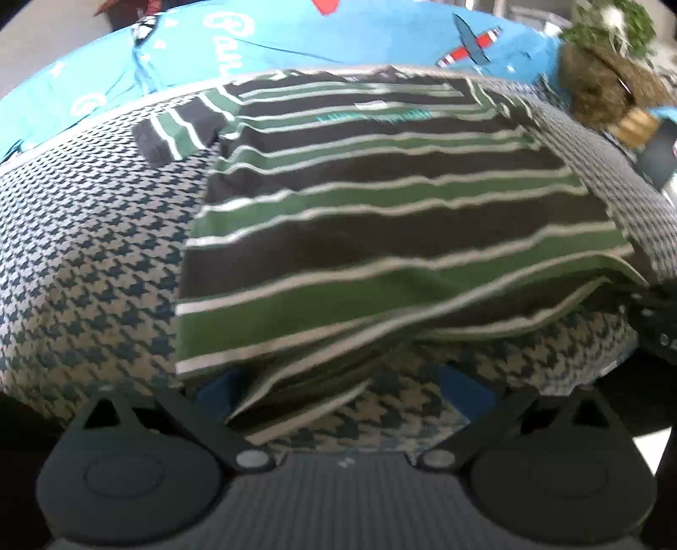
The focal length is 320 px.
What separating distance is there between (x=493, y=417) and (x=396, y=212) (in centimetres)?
16.4

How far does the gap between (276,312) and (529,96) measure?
2.223ft

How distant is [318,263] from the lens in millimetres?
179

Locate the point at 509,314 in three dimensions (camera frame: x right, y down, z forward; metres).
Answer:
(0.101, 0.014, 0.175)

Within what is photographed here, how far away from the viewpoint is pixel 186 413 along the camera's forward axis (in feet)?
0.246

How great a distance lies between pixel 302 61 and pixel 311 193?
40.8 centimetres

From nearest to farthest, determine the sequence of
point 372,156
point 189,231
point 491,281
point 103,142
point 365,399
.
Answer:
point 365,399 → point 491,281 → point 189,231 → point 372,156 → point 103,142

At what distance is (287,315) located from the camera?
16.1 cm

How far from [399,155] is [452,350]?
0.605 feet

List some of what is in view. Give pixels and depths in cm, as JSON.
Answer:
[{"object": "houndstooth cover", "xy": [85, 262], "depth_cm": 18.8}]

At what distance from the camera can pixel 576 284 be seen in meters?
0.189

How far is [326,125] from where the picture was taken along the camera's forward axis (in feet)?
1.003

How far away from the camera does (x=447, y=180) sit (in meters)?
0.245

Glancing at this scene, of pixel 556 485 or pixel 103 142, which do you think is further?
pixel 103 142

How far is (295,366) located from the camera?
14.9 centimetres

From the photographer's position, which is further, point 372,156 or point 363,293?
point 372,156

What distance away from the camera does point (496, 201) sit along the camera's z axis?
0.760 ft

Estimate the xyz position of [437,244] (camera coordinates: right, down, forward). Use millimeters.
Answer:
(59, -31, 196)
